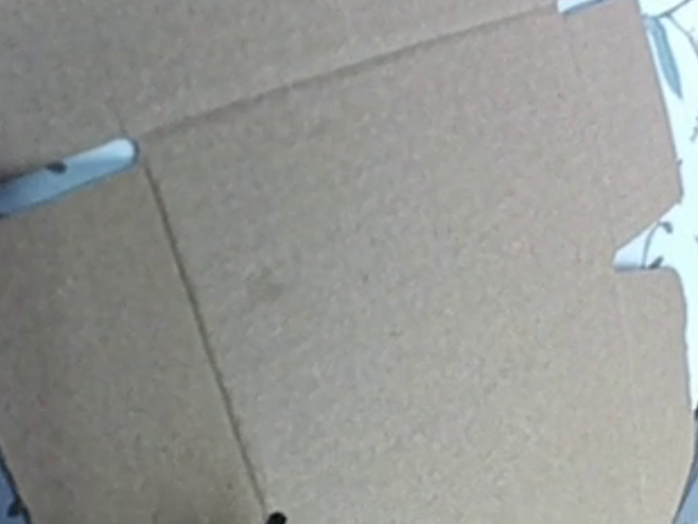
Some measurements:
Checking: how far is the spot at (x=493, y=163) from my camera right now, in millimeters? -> 146 millimeters.
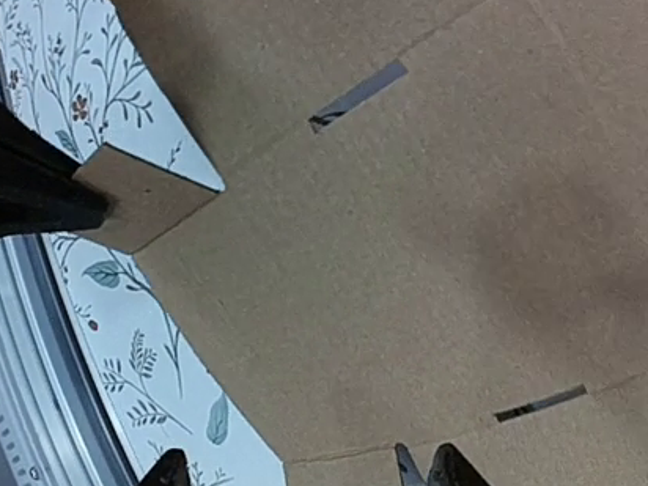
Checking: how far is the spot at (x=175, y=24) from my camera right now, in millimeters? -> 143 millimeters.
